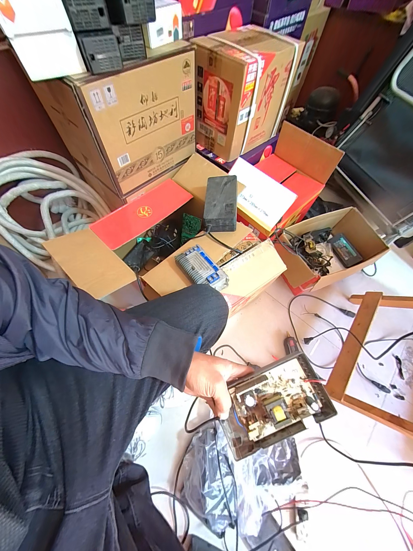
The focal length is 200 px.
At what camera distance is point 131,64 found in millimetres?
480

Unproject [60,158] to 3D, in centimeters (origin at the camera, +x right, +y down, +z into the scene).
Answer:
(-60.8, -48.6, 81.8)

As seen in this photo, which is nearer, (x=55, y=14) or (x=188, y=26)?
(x=55, y=14)

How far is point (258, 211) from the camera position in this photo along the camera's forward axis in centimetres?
72.8

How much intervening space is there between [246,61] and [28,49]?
1.675 ft

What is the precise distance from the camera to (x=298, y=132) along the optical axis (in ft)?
2.474

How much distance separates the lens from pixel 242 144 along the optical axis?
787mm

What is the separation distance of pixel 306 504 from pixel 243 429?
514 millimetres

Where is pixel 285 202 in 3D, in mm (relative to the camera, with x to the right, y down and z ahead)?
(273, -252, 678)

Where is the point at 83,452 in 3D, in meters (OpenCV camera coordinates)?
(-0.178, 0.257, 0.286)

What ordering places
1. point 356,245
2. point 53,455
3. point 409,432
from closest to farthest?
1. point 53,455
2. point 409,432
3. point 356,245

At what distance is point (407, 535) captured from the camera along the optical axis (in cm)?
56.5

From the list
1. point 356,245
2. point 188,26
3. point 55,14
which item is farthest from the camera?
point 356,245

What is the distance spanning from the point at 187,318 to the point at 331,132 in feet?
4.199

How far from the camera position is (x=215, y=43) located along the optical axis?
0.589m

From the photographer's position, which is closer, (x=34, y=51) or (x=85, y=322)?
(x=85, y=322)

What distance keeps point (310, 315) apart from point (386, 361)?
0.318 m

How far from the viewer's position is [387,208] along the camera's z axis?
93.9cm

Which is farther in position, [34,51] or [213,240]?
[213,240]

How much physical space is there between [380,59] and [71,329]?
171.9 centimetres

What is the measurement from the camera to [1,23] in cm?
34.7

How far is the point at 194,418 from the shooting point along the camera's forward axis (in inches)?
26.79

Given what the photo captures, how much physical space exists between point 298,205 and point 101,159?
70.3 centimetres
